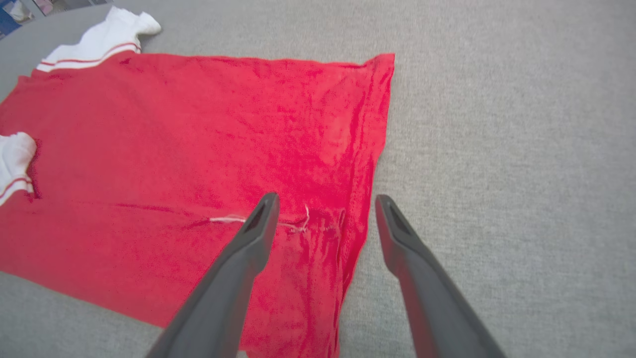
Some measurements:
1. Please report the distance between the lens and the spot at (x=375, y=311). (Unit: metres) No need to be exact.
~0.14 m.
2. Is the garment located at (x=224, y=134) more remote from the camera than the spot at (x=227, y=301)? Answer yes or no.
Yes.
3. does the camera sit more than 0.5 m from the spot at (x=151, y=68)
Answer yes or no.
No.
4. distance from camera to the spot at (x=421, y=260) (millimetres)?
~74 mm.
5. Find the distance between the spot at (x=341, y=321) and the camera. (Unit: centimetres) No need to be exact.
~14 cm.
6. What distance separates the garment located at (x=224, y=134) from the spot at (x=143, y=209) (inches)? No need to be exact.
~3 in.
